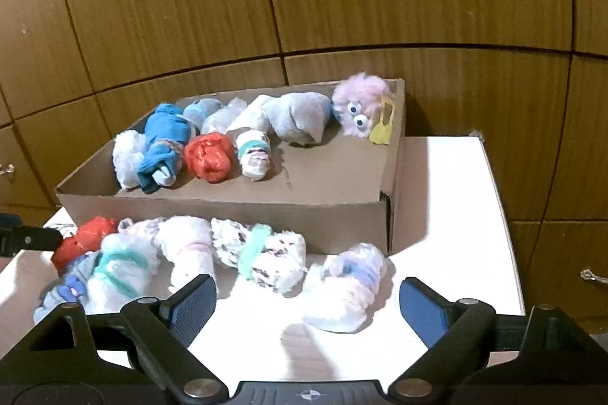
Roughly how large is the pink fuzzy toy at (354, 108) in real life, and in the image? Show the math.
True size: about 6.2 cm
Edges: (342, 128), (374, 75)
Apparent size = sqrt((374 - 342)^2 + (128 - 75)^2) = 62 px
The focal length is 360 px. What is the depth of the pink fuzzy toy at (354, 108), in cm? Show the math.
Depth = focal length * true size / apparent size = 360 * 6.2 / 62 = 36.0 cm
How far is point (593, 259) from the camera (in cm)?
42.9
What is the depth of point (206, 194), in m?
0.324
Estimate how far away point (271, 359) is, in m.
0.185
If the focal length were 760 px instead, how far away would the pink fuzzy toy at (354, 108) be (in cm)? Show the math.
Depth = focal length * true size / apparent size = 760 * 6.2 / 62 = 76.0 cm
